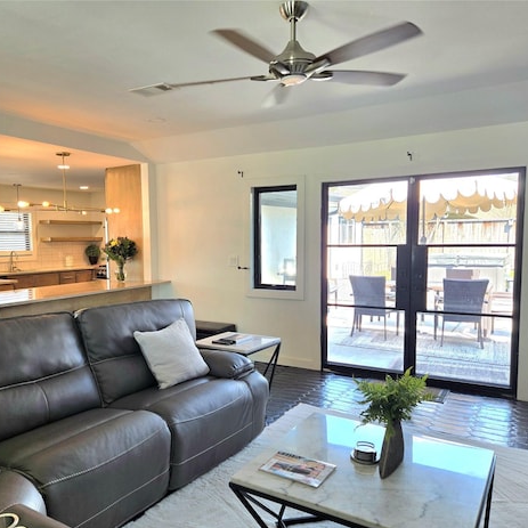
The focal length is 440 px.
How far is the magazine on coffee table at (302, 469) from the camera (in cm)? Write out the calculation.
Endpoints: (269, 458), (328, 477)
Real span ≈ 26.4 cm
Apparent span = √((328 − 269)² + (477 − 458)²) = 62 px
Distance = focal length × real span / apparent span = 440 × 26.4 / 62 = 187.4 cm
